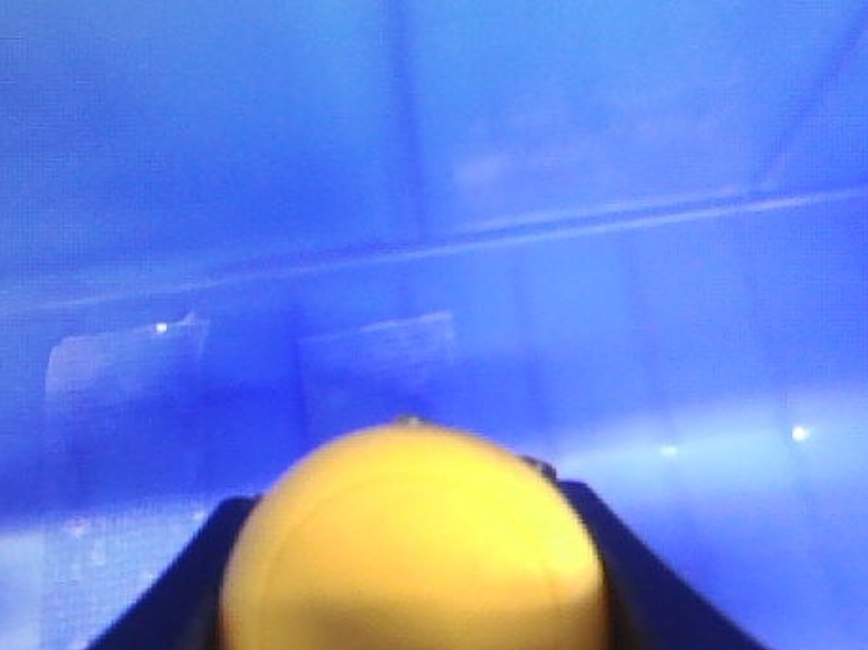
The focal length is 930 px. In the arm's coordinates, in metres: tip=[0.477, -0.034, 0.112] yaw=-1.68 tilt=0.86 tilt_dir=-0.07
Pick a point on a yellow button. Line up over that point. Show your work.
Yellow button: pixel (416, 605)
Going straight down, the gripper lands at: (411, 566)
Error right in the image: about 0.001 m
Error up in the image: about -0.010 m
Image right, in the arm's axes = (cos(yaw), sin(yaw)) = (cos(-1.68), sin(-1.68)) = (-0.109, -0.994)
Image up, in the arm's axes = (-sin(yaw), cos(yaw)) = (0.994, -0.109)
Move = error right * image right + error up * image up = 0.001 * (-0.109, -0.994) + (-0.010) * (0.994, -0.109) = (-0.010, 0.000) m
Goal = tip + move = (0.477, -0.034) + (-0.010, 0.000) = (0.467, -0.034) m
Distance to move = sqrt((-0.010)^2 + 0.000^2) = 0.010 m
Lined up before moving (within 0.02 m)? 0.010 < 0.02, so yes
